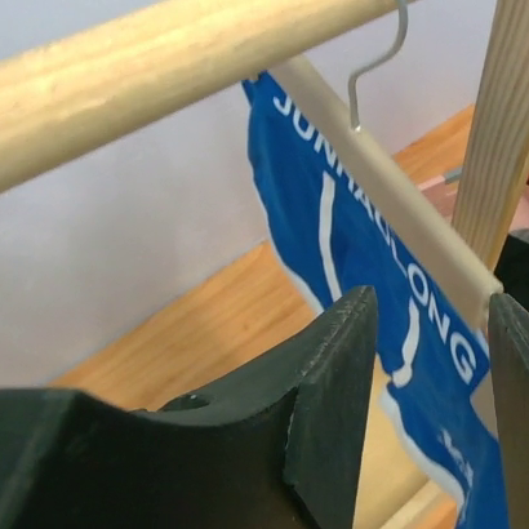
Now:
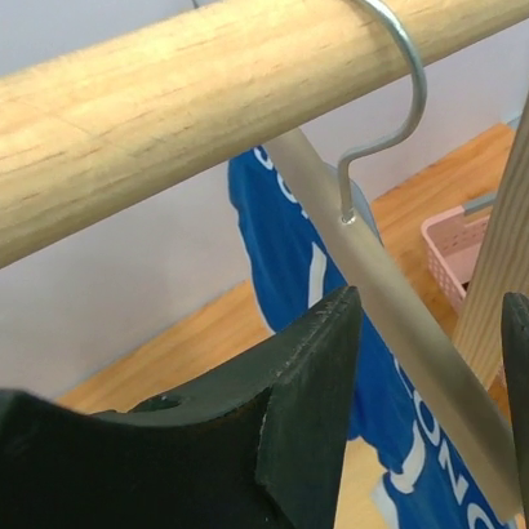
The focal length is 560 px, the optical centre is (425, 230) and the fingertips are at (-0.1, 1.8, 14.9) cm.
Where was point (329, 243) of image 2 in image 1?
[341, 155]
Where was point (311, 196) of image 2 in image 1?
[324, 118]
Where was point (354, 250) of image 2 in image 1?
[364, 152]
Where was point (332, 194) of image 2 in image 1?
[341, 112]
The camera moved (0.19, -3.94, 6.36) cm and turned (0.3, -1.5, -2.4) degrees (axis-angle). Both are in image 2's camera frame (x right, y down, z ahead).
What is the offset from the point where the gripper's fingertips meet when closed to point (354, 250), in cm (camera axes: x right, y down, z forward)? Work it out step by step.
Same point in image 1: (364, 152)
Lens distortion: small
Without the rotation = (364, 152) rotated by (-0.3, 1.5, 2.4) degrees = (382, 153)
Parallax in y = 153 − 250 = -97 px
Pixels from centre = 153 − 230 = -77 px
Depth = (focal length × move down − pixels from centre × move ahead) ÷ parallax = (560 × (-3.94) − (-77) × 6.36) ÷ (-97) = (-2206.4 − (-489.72)) ÷ (-97) = -1716.68 ÷ (-97) = 17.7 cm
Right of the camera = (x − centre x) × depth ÷ focal length = (354 − 425) × 17.7 ÷ 560 = -2.2 cm
Down from the camera = (y − centre y) × depth ÷ focal length = (250 − 230) × 17.7 ÷ 560 = 0.6 cm
Offset = (right, down, depth) − fingertips = (-2.2, 0.6, 17.7) − (-0.1, 1.8, 14.9) = (-2.1, -1.2, 2.8) cm
Is that point where the fingertips would close? no
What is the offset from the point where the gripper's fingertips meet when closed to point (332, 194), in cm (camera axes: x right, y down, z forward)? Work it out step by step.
Same point in image 1: (341, 112)
Lens distortion: small
Without the rotation = (341, 112) rotated by (-0.3, 1.5, 2.4) degrees = (361, 112)
Parallax in y = 112 − 194 = -82 px
Pixels from centre = 112 − 230 = -118 px
Depth = (focal length × move down − pixels from centre × move ahead) ÷ parallax = (560 × (-3.94) − (-118) × 6.36) ÷ (-82) = (-2206.4 − (-750.48)) ÷ (-82) = -1455.92 ÷ (-82) = 17.8 cm
Right of the camera = (x − centre x) × depth ÷ focal length = (332 − 425) × 17.8 ÷ 560 = -3.0 cm
Down from the camera = (y − centre y) × depth ÷ focal length = (194 − 230) × 17.8 ÷ 560 = -1.1 cm
Offset = (right, down, depth) − fingertips = (-3.0, -1.1, 17.8) − (-0.1, 1.8, 14.9) = (-2.9, -2.9, 2.9) cm
Is that point where the fingertips would close? no
